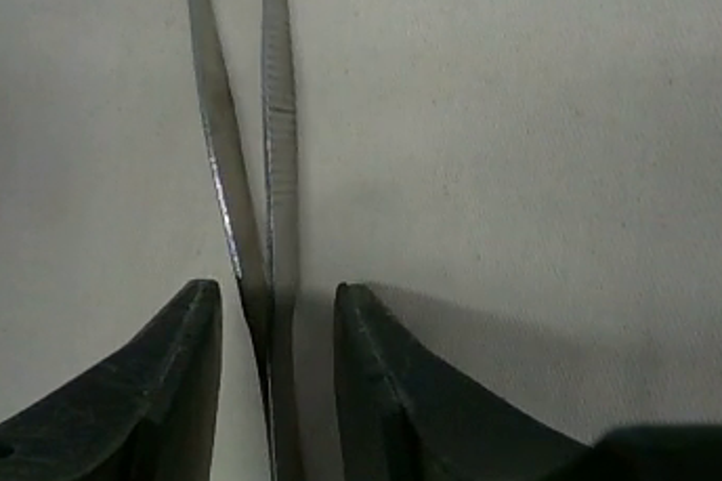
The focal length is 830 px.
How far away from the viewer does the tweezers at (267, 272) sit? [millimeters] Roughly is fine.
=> 151 mm
